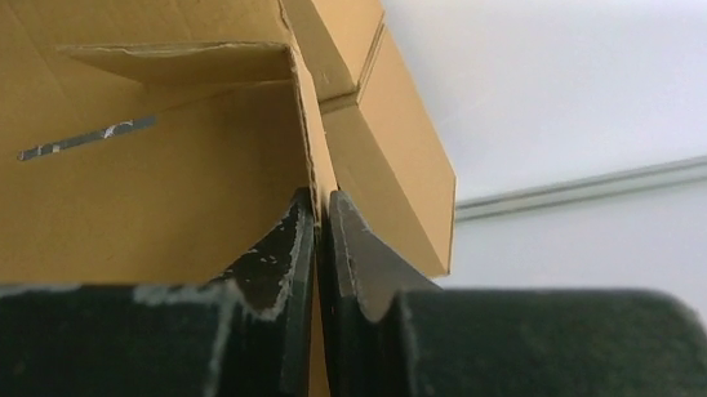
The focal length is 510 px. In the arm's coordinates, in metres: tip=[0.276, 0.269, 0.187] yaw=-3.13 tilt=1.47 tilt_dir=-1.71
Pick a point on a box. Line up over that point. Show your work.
Box: pixel (403, 183)
Going straight down, the gripper lands at: (173, 238)
Offset right in the picture ≈ 0.347 m
Offset up in the picture ≈ 0.168 m
Picture right, in the arm's axes = (cos(yaw), sin(yaw)) = (cos(-3.13), sin(-3.13)) = (-1.000, -0.012)
Picture up, in the arm's axes = (-sin(yaw), cos(yaw)) = (0.012, -1.000)
Move = offset right × picture right + offset up × picture up = 0.347 × (-1.000, -0.012) + 0.168 × (0.012, -1.000) = (-0.345, -0.172) m
Goal = tip + move = (0.276, 0.269) + (-0.345, -0.172) = (-0.069, 0.097) m
Length of the move = √((-0.345)² + (-0.172)²) = 0.385 m
Already lined up (within 0.02 m)? 0.385 ≥ 0.02, so no
